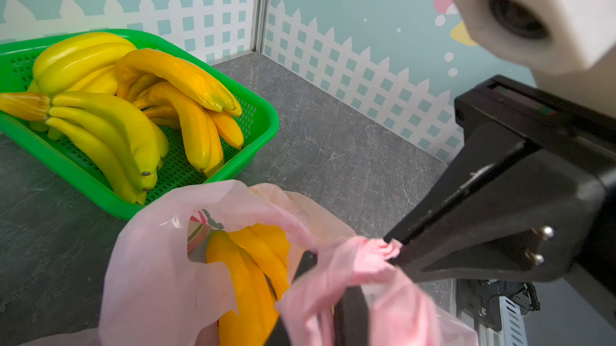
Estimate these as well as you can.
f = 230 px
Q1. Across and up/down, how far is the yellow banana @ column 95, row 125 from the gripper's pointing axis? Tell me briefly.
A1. It's 12.4 in to the left and 1.3 in down.

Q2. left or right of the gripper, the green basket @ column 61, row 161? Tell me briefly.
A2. The green basket lies to the gripper's left.

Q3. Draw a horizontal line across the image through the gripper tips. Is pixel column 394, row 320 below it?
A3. Yes.

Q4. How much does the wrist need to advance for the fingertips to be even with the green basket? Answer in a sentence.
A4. Looking down the gripper's axis, the fingertips are behind the green basket by 5.9 in.

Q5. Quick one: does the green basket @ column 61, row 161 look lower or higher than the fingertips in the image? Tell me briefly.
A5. In the image, the green basket @ column 61, row 161 appears higher than the fingertips.

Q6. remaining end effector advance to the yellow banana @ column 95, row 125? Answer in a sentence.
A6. The along-axis distance from the fingertips to the yellow banana @ column 95, row 125 works out to 9.3 in.

